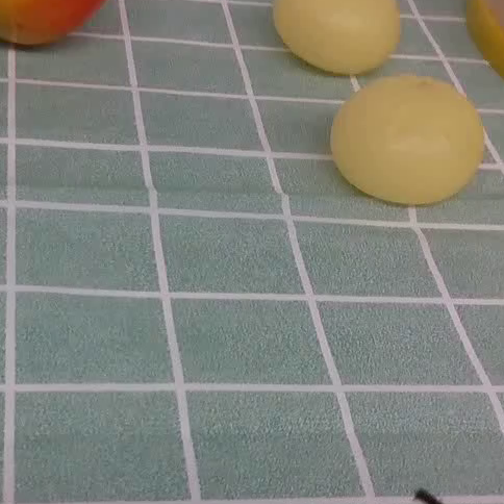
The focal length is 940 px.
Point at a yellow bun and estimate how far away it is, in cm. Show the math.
Pixel: (409, 134)
Opposite edges: (331, 140), (483, 140)
Size in pixels = 483 - 331 = 152 px
Physical size ≈ 5.4 cm
Depth = focal length · physical size / size in pixels = 940 · 5.4 / 152 = 33.4 cm
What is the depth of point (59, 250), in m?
0.307
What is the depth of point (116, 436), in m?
0.258
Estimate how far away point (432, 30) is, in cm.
46.1
